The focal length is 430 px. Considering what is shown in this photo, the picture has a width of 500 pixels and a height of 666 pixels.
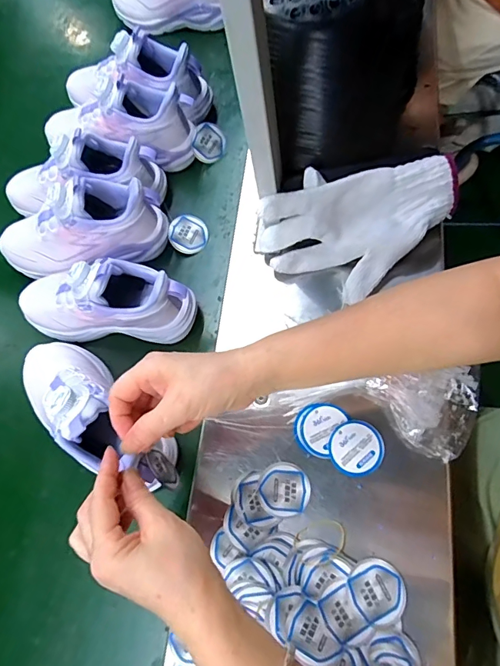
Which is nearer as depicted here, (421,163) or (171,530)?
(171,530)

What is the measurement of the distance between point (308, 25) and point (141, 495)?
1.338 ft

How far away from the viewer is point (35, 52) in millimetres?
733

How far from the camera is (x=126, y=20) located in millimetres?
708

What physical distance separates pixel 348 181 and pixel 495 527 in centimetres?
40.0

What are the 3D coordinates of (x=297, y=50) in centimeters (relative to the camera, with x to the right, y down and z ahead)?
(4.2, -24.9, 38.0)

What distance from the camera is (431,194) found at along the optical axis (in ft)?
1.442

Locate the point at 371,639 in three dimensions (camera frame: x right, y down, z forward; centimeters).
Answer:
(9.8, 24.6, 34.5)

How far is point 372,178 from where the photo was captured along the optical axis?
437 mm

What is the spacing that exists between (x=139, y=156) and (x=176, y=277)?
148 mm

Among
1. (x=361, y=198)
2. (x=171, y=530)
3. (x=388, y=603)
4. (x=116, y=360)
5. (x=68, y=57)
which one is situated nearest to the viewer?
(x=171, y=530)

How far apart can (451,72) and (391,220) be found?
526 mm

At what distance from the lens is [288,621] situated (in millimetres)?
354

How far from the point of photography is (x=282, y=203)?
43.7 centimetres

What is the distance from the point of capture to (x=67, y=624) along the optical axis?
0.421 m

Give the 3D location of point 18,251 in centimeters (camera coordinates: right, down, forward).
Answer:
(-28.5, -10.0, 53.1)

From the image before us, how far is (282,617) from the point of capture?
0.356 meters

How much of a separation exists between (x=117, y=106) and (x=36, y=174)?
0.138m

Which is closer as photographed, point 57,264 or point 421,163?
point 421,163

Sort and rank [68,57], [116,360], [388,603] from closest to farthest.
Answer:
[388,603], [116,360], [68,57]

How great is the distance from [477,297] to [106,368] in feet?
1.258

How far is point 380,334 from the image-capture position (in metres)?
0.336

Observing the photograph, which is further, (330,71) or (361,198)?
(361,198)
